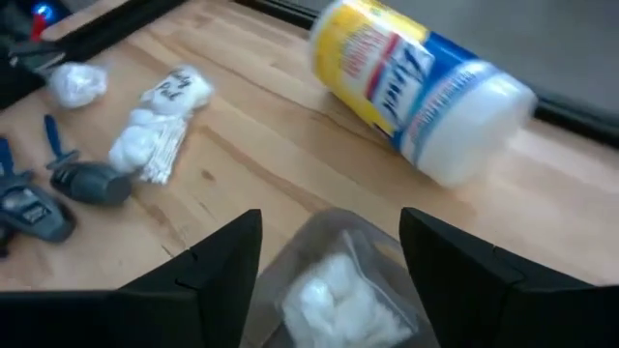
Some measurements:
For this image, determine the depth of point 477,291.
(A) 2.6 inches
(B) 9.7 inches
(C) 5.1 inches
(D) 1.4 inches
(A)
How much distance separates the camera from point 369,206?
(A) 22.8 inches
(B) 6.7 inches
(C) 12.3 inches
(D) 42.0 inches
(C)
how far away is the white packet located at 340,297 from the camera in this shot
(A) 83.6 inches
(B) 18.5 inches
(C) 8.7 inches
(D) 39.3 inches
(C)
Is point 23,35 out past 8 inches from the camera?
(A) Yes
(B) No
(A)
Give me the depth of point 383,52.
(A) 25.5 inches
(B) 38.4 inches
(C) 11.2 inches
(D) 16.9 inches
(C)
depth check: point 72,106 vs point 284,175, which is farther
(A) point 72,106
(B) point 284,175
(A)
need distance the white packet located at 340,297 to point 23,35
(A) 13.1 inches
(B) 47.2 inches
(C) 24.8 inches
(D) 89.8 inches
(C)
